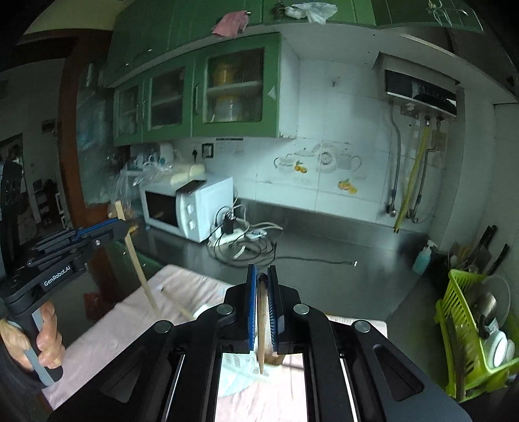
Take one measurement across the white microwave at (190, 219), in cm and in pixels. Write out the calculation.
Physical span ≈ 26.4 cm
Opposite edges: (185, 183), (194, 241)
Apparent span = sqrt((194 - 185)^2 + (241 - 183)^2) = 59 px
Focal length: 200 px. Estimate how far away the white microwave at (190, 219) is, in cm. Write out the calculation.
Depth = focal length * physical span / apparent span = 200 * 26.4 / 59 = 89.5 cm
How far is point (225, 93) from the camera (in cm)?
69.6
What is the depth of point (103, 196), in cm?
111.1
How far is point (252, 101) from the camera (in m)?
0.675
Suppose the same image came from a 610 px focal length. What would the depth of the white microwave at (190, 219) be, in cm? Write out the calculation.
Depth = focal length * physical span / apparent span = 610 * 26.4 / 59 = 272.9 cm
